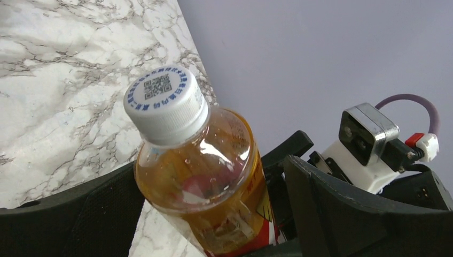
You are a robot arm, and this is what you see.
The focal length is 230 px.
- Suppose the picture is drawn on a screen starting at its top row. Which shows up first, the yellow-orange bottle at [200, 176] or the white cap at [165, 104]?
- the white cap
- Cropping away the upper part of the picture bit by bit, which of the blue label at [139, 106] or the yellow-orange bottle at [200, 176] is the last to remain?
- the yellow-orange bottle
